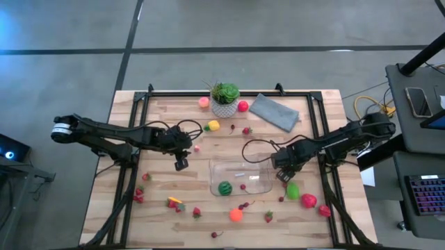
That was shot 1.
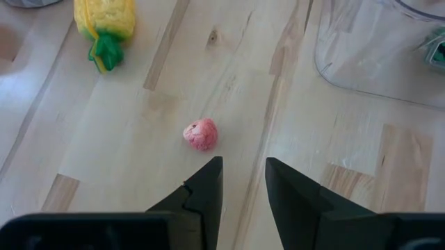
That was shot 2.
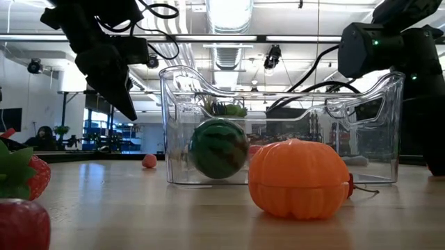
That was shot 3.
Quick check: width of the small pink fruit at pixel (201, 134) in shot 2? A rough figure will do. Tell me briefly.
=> Width-wise, the small pink fruit at pixel (201, 134) in shot 2 comes in at 26 mm.
